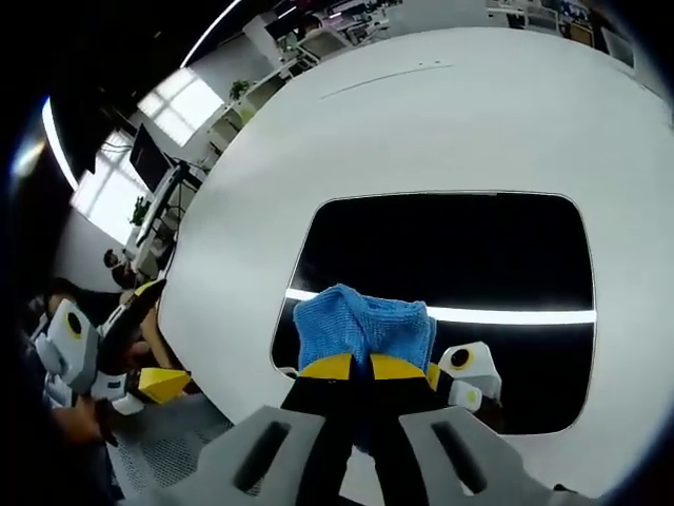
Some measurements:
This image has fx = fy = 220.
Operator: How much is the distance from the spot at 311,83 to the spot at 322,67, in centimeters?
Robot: 24.0
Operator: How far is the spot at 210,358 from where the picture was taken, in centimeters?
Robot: 20.1
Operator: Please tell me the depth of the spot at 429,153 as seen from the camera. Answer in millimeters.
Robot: 184
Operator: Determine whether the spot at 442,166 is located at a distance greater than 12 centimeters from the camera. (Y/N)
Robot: Y.
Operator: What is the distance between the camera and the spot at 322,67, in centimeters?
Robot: 66.8
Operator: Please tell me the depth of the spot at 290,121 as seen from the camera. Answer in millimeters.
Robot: 414
